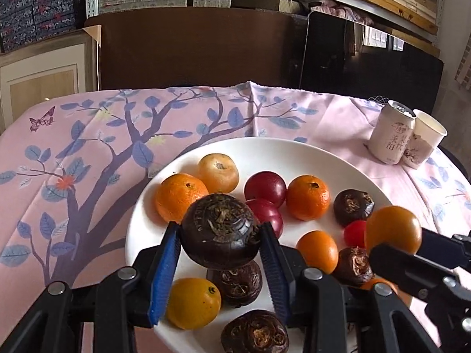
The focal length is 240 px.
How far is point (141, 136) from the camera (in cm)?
32.1
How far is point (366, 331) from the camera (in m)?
0.06
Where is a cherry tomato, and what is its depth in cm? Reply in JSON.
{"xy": [355, 230], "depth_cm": 18.8}
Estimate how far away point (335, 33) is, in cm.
80.1
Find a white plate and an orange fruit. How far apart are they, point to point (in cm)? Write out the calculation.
White plate: at (292, 159), depth ≈ 27.2 cm
Orange fruit: at (179, 189), depth ≈ 19.1 cm
Offset across the image ≈ 12.1 cm
Depth offset = 27.2 − 19.1 = 8.1 cm
Total distance = √(offset across the image² + depth offset²) = √(12.1² + 8.1²) = 14.6 cm
